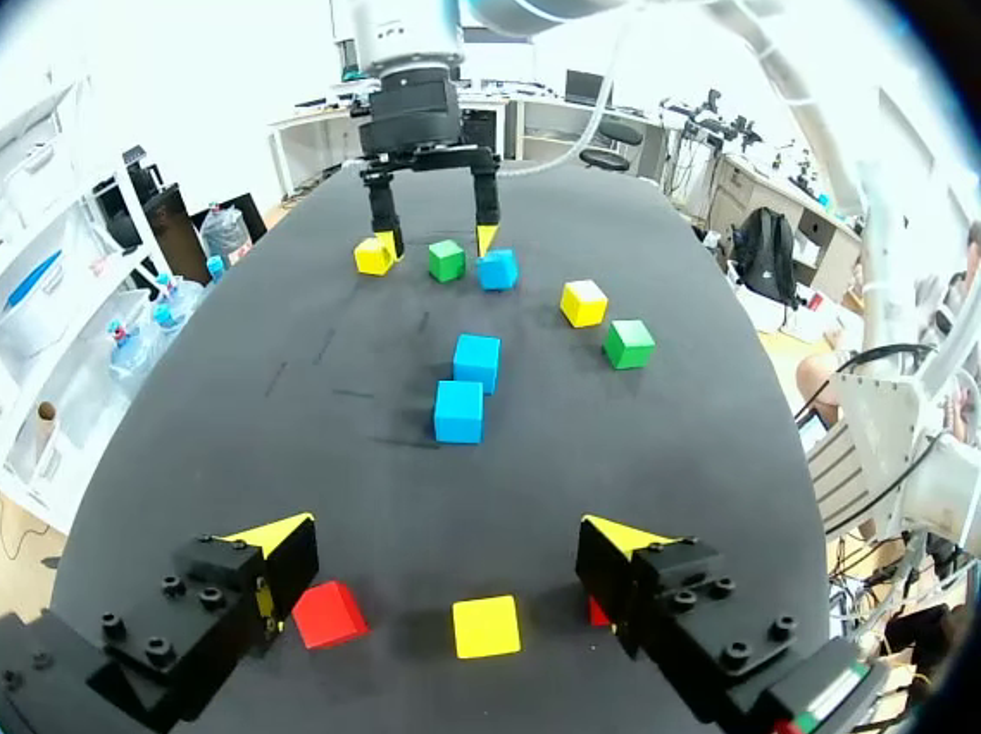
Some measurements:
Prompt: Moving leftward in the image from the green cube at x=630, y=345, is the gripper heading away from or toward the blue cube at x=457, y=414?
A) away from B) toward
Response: B

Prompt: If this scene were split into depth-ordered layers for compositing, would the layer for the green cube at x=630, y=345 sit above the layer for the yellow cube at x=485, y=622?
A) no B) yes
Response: A

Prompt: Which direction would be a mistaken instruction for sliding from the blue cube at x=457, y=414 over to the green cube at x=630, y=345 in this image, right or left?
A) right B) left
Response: B

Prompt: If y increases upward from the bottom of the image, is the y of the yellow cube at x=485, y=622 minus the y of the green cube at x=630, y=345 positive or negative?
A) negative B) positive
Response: A

